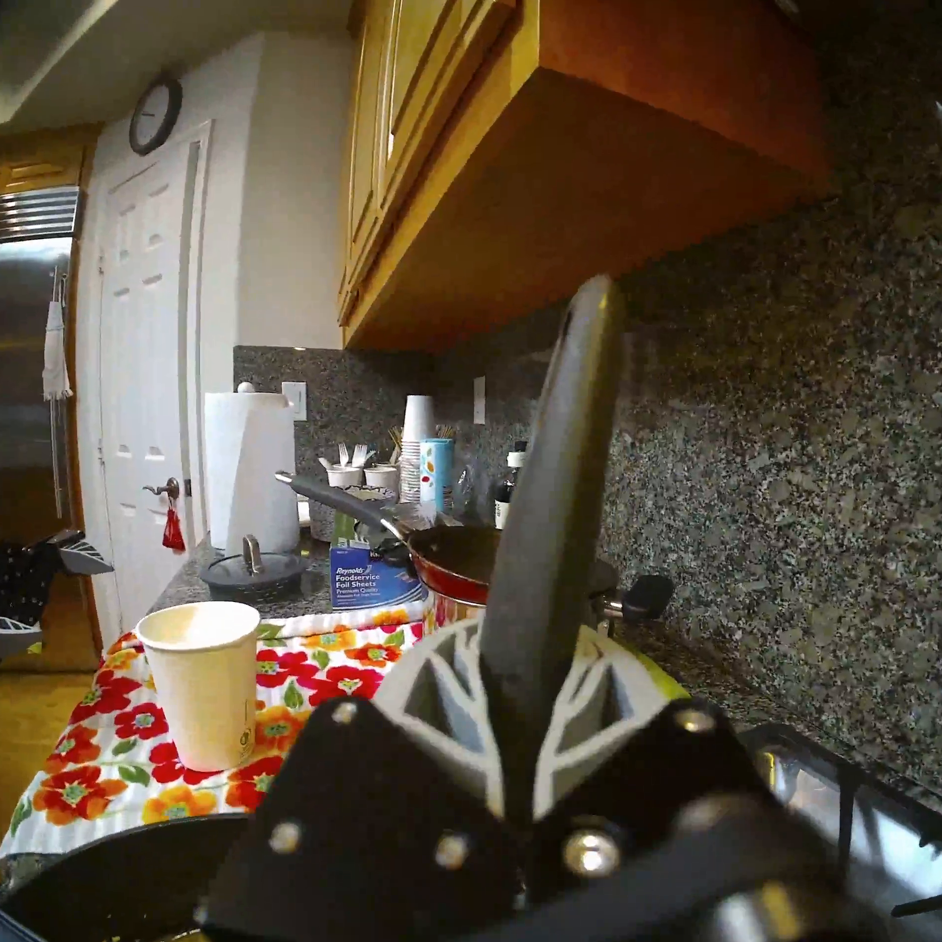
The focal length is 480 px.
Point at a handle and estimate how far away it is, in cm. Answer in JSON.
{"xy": [329, 496], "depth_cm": 52.7}
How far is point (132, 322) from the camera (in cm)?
150.3
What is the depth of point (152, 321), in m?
1.456
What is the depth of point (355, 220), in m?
0.892
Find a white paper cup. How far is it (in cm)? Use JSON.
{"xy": [201, 646], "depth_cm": 29.3}
